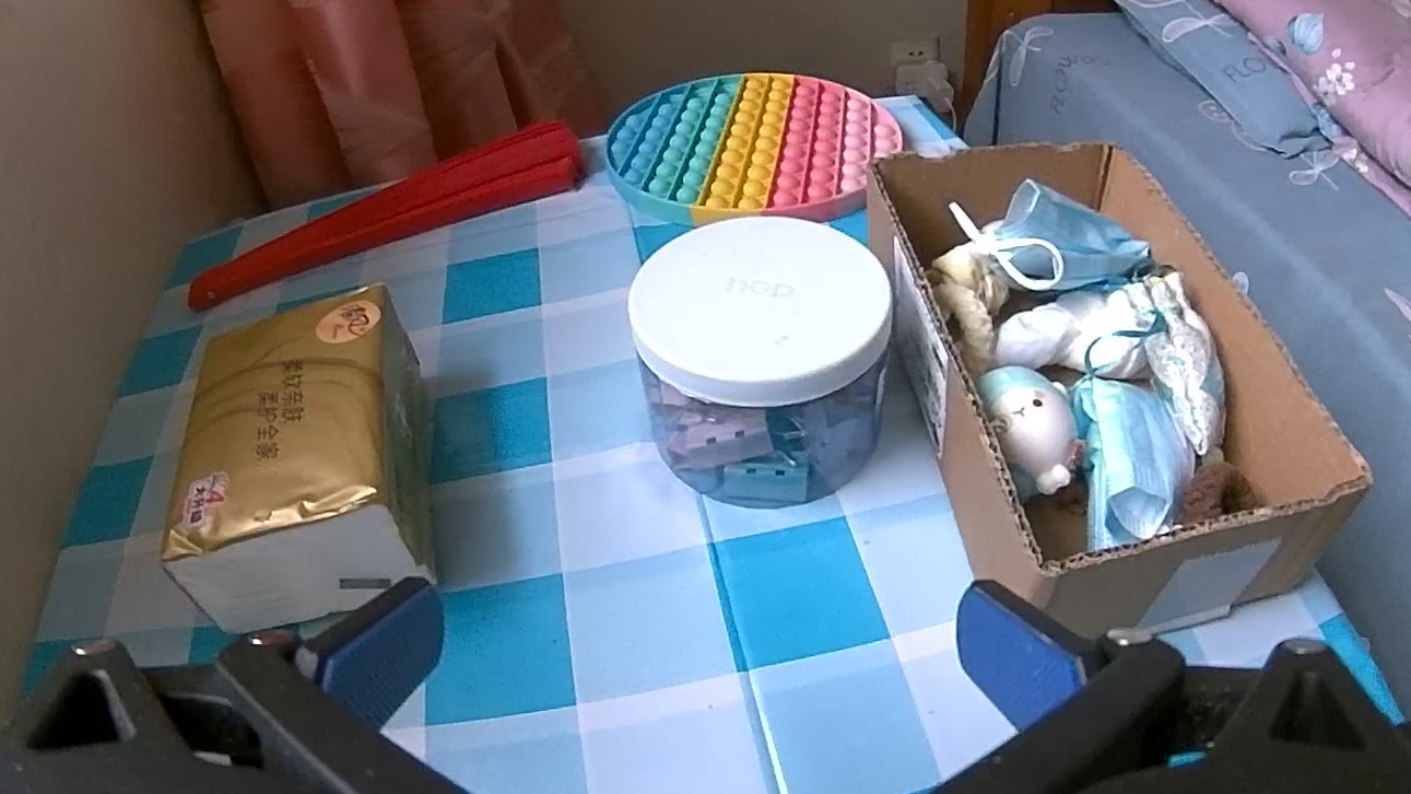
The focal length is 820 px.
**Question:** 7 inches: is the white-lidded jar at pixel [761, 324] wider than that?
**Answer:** No

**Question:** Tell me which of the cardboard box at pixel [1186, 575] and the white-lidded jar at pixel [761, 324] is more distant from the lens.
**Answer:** The white-lidded jar

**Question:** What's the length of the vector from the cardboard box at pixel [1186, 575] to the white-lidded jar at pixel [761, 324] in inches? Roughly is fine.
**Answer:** 7 inches

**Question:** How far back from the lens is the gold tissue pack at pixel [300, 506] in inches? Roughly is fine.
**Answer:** 10 inches

